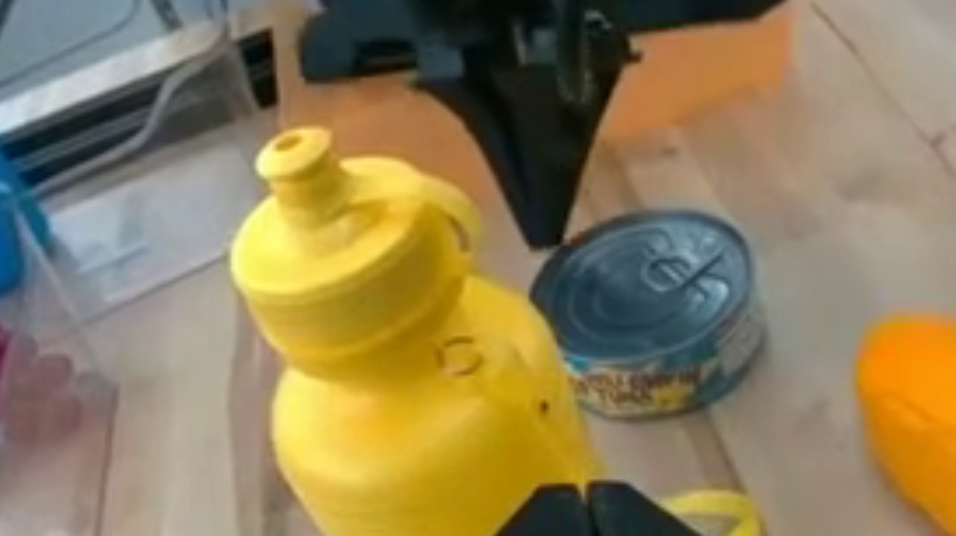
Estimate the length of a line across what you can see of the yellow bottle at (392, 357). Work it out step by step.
True span ≈ 6.4 cm
Edges: (274, 431), (506, 287)
Span in the image = √((506 - 274)² + (431 - 287)²) = 273 px
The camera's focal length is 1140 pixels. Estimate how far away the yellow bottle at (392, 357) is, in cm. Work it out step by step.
Distance from the camera = focal length × true span / span in the image = 1140 × 6.4 / 273 = 26.7 cm
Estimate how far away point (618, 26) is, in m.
0.365
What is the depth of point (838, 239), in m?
0.457
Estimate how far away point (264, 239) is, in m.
0.240
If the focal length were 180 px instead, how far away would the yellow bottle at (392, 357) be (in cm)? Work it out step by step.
Distance from the camera = focal length × true span / span in the image = 180 × 6.4 / 273 = 4.2 cm
